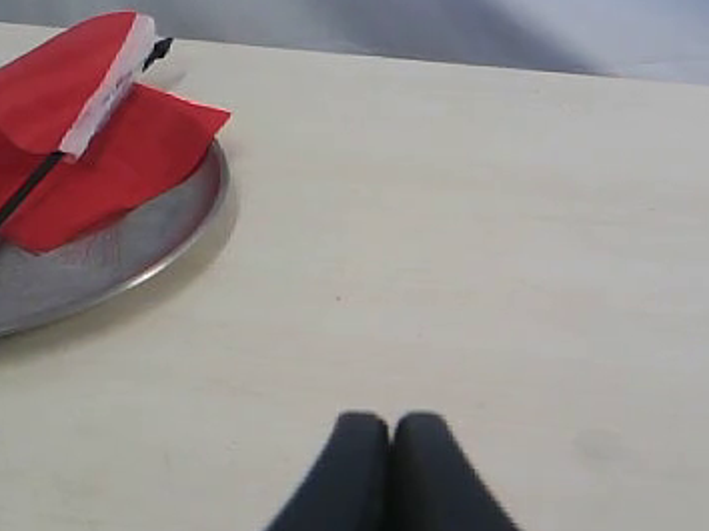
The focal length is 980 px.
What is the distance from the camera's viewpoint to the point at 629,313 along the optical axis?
446mm

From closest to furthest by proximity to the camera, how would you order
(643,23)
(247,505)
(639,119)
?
(247,505)
(639,119)
(643,23)

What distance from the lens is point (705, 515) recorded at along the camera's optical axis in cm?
35.0

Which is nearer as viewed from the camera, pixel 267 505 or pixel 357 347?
pixel 267 505

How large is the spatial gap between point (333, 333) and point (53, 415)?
119 millimetres

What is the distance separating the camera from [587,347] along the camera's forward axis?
1.396 ft

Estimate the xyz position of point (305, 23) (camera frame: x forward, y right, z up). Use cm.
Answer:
(81.7, -4.1, 20.2)

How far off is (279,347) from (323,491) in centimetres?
32.5

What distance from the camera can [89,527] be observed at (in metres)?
0.34

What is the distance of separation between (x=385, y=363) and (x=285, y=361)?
42 millimetres

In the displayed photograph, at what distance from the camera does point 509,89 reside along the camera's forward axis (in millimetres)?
642

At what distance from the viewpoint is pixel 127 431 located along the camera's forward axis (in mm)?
375

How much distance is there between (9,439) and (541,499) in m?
0.20

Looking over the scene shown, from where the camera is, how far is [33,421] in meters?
0.38

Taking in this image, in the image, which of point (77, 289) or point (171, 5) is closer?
point (77, 289)

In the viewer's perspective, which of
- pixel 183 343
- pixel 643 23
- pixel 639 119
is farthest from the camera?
pixel 643 23

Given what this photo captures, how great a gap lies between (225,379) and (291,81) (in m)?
0.29

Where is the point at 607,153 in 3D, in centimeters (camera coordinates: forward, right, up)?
(57.3, 14.8, 6.5)

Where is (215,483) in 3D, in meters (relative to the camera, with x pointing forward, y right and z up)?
(0.355, -0.049, -0.078)

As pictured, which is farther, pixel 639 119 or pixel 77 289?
pixel 639 119

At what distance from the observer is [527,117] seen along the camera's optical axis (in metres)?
0.61

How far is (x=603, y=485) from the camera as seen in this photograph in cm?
36.0

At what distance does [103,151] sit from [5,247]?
9.2cm
